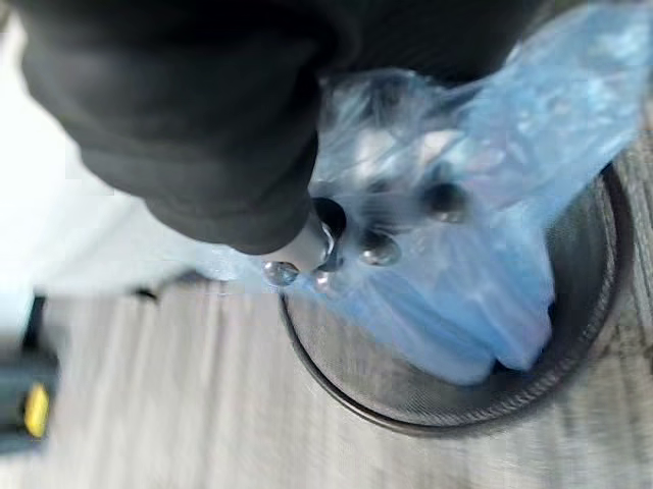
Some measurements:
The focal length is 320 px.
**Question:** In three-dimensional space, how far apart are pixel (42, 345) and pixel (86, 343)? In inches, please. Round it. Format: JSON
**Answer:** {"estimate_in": 11}

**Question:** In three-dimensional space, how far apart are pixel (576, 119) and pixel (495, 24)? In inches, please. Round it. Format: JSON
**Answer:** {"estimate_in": 3}

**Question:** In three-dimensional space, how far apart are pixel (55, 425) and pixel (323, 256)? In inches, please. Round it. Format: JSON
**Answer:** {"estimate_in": 44}

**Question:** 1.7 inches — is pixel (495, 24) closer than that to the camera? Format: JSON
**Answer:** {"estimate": false}

